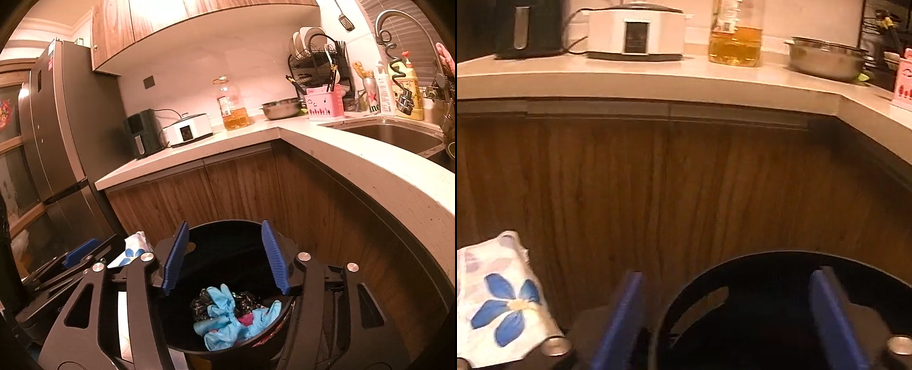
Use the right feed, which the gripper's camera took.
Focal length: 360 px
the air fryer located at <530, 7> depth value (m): 0.83
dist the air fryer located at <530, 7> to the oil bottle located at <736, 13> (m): 0.57
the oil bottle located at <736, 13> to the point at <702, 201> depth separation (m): 0.13
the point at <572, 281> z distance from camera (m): 0.84
